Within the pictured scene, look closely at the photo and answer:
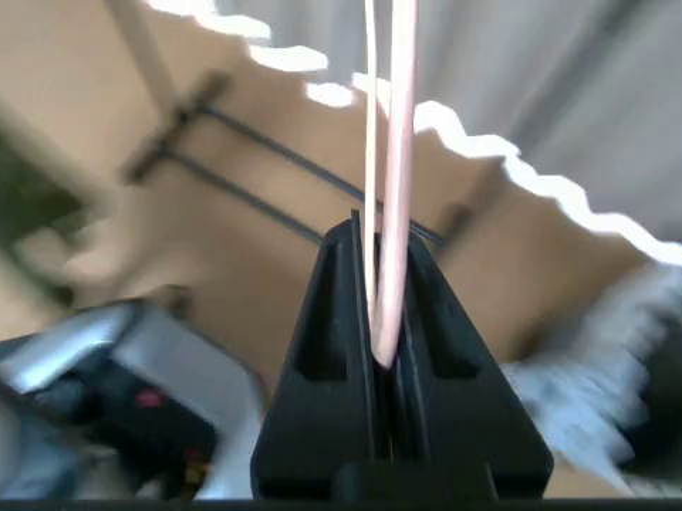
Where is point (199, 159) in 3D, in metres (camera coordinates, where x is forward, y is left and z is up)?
(1.196, 0.366, 0.250)

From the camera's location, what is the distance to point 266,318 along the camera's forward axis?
1060 millimetres

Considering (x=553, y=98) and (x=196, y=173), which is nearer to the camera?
(x=553, y=98)

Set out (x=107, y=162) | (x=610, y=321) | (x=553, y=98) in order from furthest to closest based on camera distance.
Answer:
(x=107, y=162) → (x=553, y=98) → (x=610, y=321)

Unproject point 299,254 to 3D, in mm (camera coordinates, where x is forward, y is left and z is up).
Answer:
(1120, 99, 1)

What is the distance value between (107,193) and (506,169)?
1.03m

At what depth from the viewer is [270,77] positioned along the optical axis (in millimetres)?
1296

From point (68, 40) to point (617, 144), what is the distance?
4.791 ft

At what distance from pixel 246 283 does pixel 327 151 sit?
1.368 feet

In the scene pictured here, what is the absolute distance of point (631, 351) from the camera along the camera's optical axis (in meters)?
0.62

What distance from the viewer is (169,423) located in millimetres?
754

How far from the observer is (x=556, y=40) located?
0.86 metres

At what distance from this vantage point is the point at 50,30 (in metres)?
1.31

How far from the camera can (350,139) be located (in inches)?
49.08

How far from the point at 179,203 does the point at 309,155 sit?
0.35 metres

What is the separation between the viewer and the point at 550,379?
63.9 centimetres

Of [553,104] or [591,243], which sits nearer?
[553,104]

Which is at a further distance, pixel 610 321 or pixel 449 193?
pixel 449 193

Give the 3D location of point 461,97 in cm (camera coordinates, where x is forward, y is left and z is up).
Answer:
(110.3, -29.0, 38.0)

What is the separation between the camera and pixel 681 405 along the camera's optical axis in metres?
0.91

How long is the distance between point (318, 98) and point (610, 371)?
0.98 metres

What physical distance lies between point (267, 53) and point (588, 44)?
2.735 feet

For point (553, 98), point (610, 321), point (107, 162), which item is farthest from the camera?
point (107, 162)
